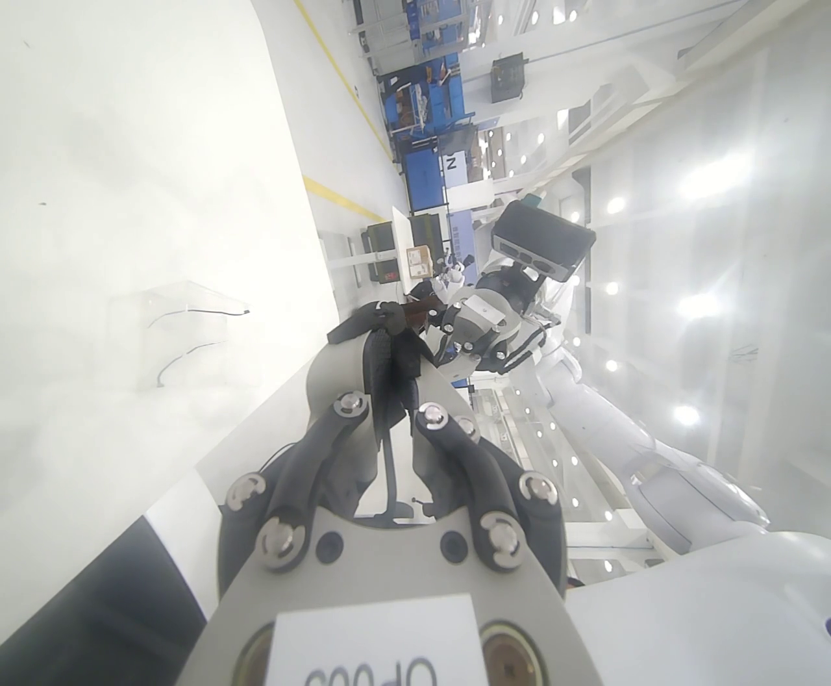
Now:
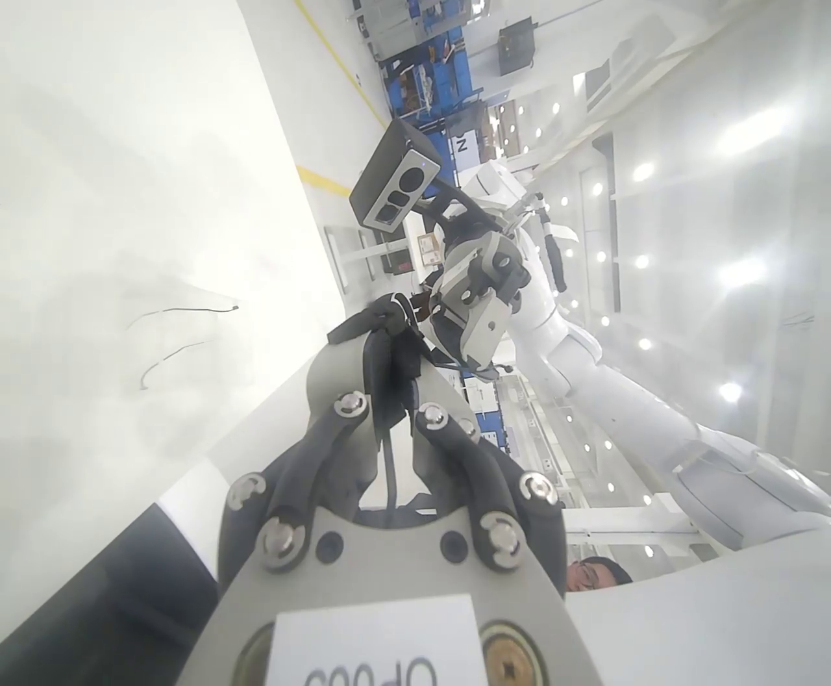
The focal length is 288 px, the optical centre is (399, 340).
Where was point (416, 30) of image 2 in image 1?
[415, 51]
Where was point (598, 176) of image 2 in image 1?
[576, 205]
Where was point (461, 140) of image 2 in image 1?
[450, 159]
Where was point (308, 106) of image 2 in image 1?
[305, 112]
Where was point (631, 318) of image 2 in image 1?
[600, 340]
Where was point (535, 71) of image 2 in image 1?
[523, 103]
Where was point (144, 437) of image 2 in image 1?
[157, 435]
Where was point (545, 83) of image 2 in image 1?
[532, 115]
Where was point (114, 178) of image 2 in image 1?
[144, 181]
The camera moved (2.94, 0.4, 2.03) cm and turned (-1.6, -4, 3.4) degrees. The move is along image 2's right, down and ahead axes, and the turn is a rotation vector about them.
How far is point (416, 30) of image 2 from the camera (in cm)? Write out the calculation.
In image 1: (415, 51)
Lens distortion: small
With the camera's turn undone = (415, 51) rotated by (1.6, 4, -3.4) degrees = (418, 32)
Disparity in x = 418 - 416 = 2 px, too small to triangulate
Estimated depth ≈ 409.8 cm
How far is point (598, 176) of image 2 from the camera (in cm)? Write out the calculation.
In image 1: (576, 205)
Lens distortion: small
With the camera's turn undone = (576, 205) rotated by (1.6, 4, -3.4) degrees = (599, 177)
Disparity in x = 599 - 598 = 1 px, too small to triangulate
Estimated depth ≈ 514.4 cm
